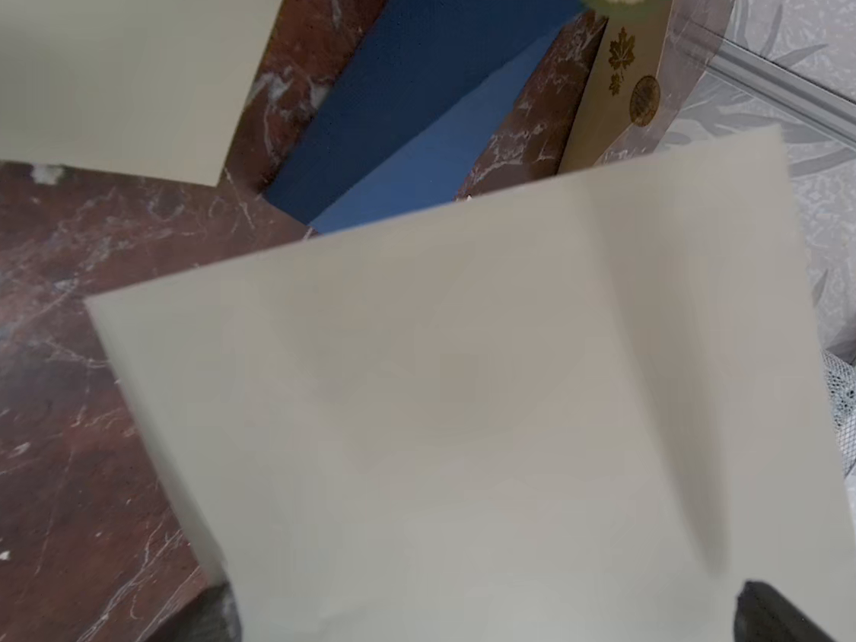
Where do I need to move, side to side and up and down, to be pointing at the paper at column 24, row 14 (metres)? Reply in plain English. Jog 0.080 meters left and 0.093 meters up.
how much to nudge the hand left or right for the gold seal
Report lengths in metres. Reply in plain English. Close to 0.090 meters right.
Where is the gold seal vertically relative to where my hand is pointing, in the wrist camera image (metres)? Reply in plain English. That's 0.067 meters up, gripper frame.
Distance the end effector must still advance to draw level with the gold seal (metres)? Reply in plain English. Still 0.242 meters.
